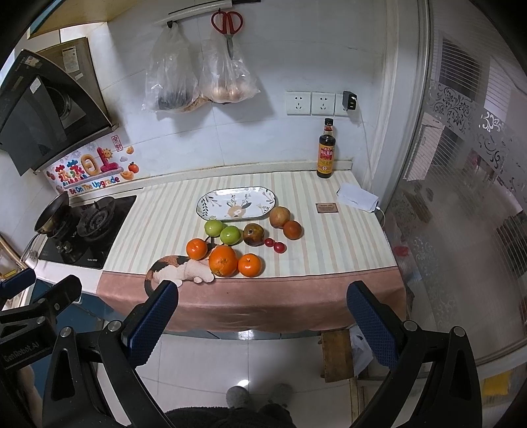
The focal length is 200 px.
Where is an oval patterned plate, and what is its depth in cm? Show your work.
Location: (236, 203)
Edges: (196, 207), (277, 201)
Span in the image = √((277 − 196)² + (207 − 201)²) = 81 px
Actual span ≈ 28.6 cm
Distance = focal length × actual span / span in the image = 200 × 28.6 / 81 = 70.6 cm
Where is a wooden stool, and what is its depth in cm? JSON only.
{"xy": [337, 354], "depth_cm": 83.3}
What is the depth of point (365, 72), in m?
0.502
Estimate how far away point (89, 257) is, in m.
0.600
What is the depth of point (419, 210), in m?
0.542
